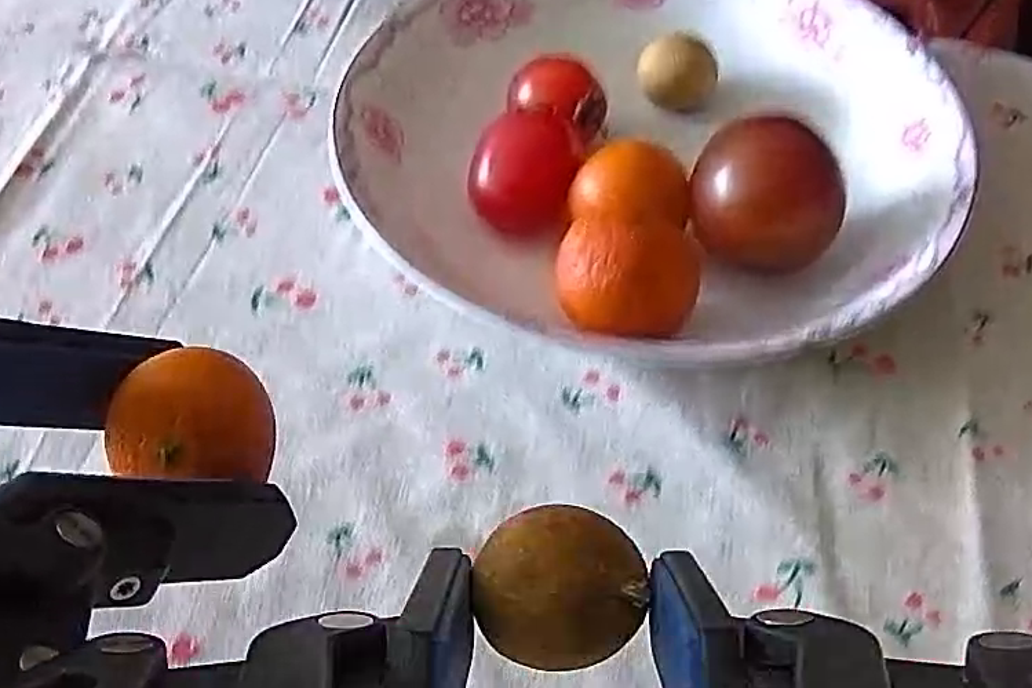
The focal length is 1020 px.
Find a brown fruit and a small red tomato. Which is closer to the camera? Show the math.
Brown fruit: pixel (560, 578), depth ≈ 13.8 cm
Small red tomato: pixel (529, 156), depth ≈ 27.1 cm
Compare the depths: 13.8 < 27.1
Answer: brown fruit
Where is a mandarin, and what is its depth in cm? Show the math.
Pixel: (635, 181)
Edges: (575, 176), (689, 185)
Apparent size = √((689 − 575)² + (185 − 176)²) = 114 px
Physical size ≈ 3.0 cm
Distance = focal length × physical size ÷ apparent size = 1020 × 3.0 ÷ 114 = 26.8 cm
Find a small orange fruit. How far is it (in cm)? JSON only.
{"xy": [192, 411], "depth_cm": 15.8}
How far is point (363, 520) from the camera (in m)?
0.232
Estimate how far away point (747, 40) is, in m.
0.330
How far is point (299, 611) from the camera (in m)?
0.217
